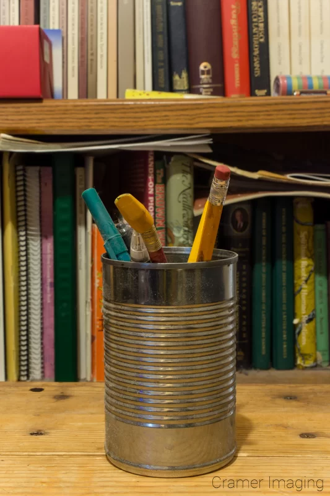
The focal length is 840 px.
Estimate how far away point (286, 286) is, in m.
1.081
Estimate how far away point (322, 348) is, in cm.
109.5
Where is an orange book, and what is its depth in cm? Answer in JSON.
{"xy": [96, 307], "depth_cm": 106.2}
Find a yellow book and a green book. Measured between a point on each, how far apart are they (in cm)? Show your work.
Yellow book: pixel (304, 283), depth ≈ 108.4 cm
Green book: pixel (64, 266), depth ≈ 105.0 cm
Gap in the image plane ≈ 30.7 cm
Depth gap = 108.4 − 105.0 = 3.4 cm
Straight-line distance = √(gap in the image plane² + depth gap²) = √(30.7² + 3.4²) = 30.9 cm
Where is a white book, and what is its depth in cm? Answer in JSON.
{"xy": [88, 268], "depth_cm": 106.1}
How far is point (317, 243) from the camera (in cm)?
109.3
